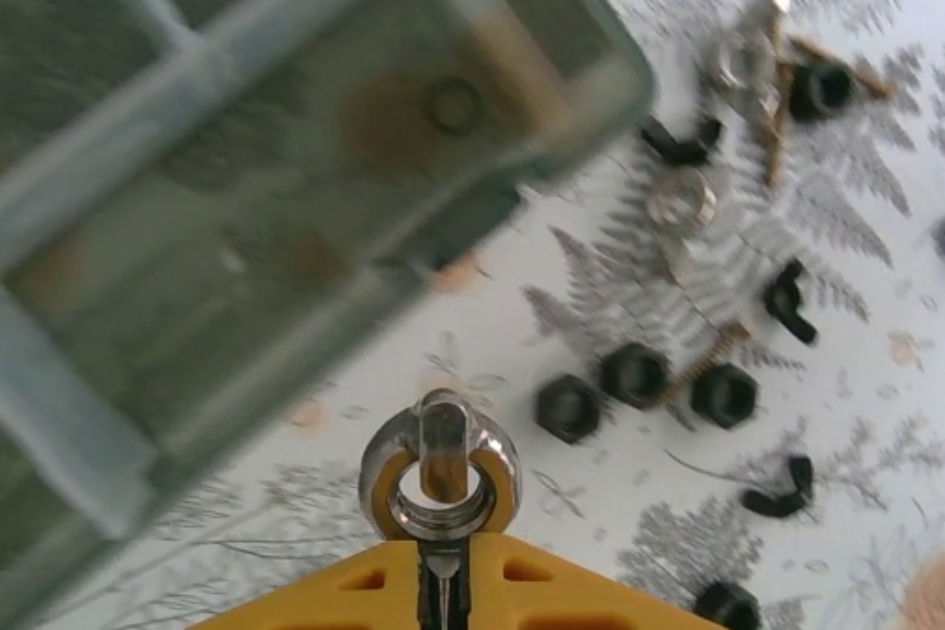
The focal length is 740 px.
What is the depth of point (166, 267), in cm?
18.9
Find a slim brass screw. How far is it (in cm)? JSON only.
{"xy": [733, 334], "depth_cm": 22.7}
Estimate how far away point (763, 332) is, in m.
0.233
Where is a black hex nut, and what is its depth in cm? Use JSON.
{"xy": [569, 403], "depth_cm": 21.6}
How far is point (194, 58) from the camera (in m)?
0.136
